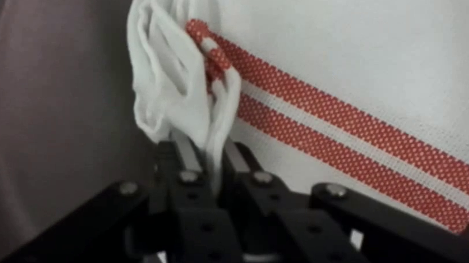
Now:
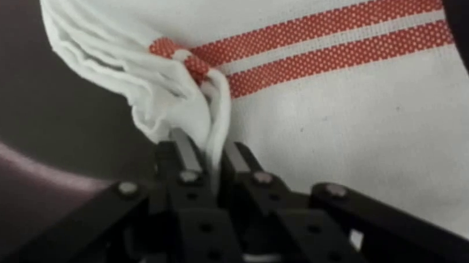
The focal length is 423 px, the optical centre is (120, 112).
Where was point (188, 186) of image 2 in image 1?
on the gripper
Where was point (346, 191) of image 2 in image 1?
on the gripper
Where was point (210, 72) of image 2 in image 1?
moved
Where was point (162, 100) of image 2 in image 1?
moved
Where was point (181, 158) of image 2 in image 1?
on the gripper
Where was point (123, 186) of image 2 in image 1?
on the gripper
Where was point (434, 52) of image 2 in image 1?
out of view
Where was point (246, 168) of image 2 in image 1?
on the gripper
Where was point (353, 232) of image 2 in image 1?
on the gripper
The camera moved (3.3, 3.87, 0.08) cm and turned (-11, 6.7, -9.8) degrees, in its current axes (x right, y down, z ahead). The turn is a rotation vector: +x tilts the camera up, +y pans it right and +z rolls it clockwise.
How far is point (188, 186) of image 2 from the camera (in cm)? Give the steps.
In image 1: it moves with the camera, so can't triangulate
Depth by eye: about 12.5 cm
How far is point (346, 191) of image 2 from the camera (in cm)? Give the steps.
In image 1: it moves with the camera, so can't triangulate
Depth by eye: about 12.2 cm
